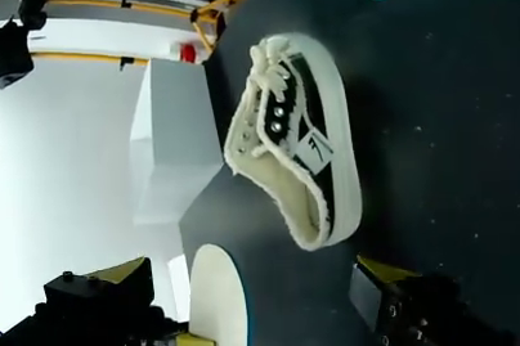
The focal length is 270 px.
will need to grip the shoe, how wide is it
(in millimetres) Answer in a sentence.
The shoe is approximately 138 millimetres in width.
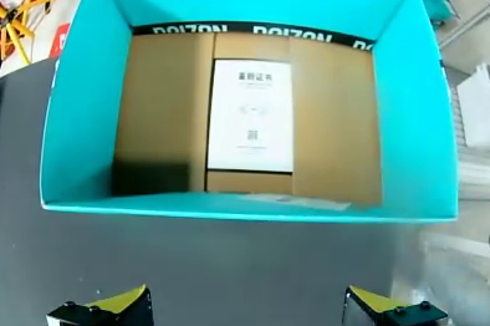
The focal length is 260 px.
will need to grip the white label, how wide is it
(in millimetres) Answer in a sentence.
The white label is approximately 112 millimetres in width.
